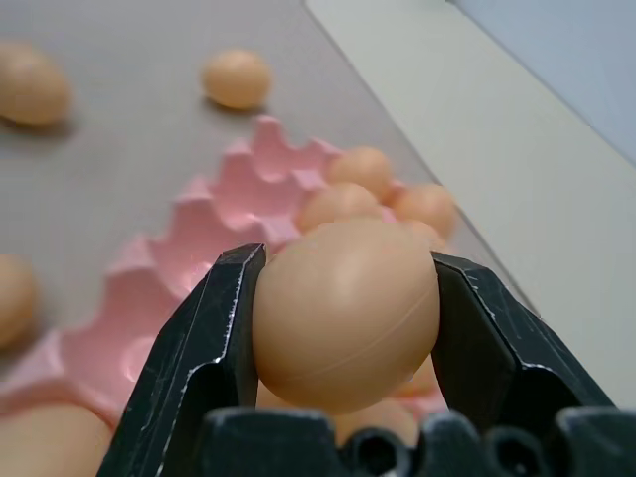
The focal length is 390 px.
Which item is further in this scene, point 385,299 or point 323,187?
point 323,187

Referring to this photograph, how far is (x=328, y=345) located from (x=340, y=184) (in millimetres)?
140

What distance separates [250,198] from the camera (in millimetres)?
210

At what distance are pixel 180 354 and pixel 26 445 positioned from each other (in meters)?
0.07

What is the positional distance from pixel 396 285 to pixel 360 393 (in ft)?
0.07

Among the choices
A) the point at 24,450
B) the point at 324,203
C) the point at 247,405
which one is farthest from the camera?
the point at 324,203

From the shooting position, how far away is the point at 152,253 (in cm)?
15.4

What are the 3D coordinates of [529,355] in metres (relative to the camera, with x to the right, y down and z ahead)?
(0.033, 0.019, 0.061)

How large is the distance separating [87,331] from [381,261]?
10.6cm

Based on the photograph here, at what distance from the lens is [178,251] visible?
0.558 feet

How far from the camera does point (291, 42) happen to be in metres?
0.41

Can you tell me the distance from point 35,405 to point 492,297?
124 mm

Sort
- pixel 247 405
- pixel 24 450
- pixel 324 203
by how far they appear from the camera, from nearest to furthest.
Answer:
pixel 247 405 < pixel 24 450 < pixel 324 203

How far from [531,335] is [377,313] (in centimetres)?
2.6

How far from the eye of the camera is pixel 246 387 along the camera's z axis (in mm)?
69

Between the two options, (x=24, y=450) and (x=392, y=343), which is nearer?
(x=392, y=343)

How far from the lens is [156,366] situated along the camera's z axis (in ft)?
0.20

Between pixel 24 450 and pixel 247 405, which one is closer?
pixel 247 405

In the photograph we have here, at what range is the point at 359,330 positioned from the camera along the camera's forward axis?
72 mm

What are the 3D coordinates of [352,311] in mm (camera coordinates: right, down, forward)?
(7, 14, 73)

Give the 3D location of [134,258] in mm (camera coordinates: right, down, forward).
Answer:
(-65, 8, 143)

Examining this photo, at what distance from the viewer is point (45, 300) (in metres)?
0.15

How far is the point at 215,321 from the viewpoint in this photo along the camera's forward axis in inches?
2.60
